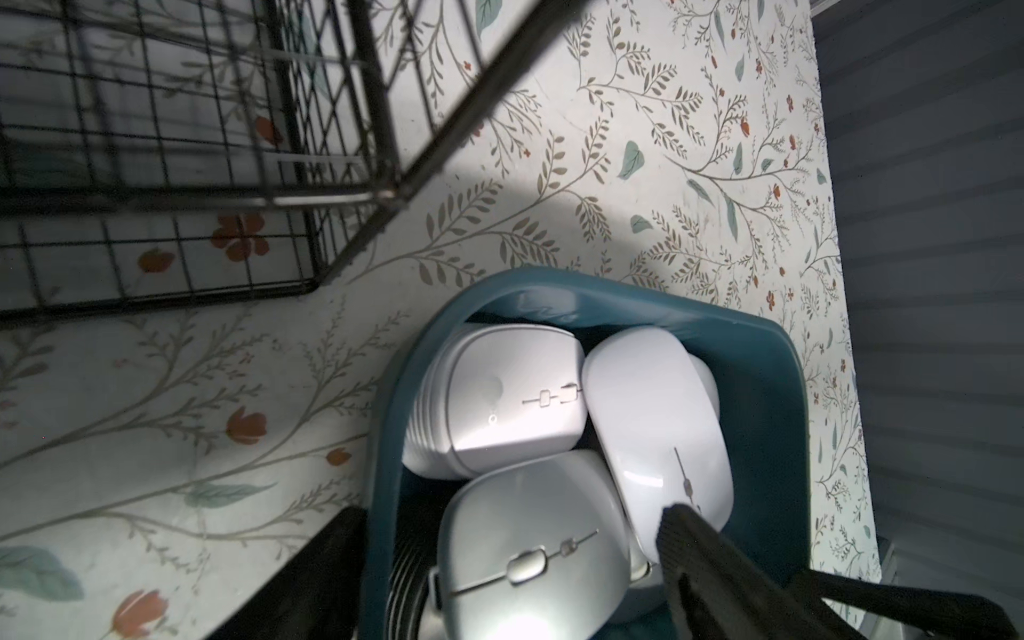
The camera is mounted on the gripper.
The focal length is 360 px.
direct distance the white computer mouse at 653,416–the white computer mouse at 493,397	0.070m
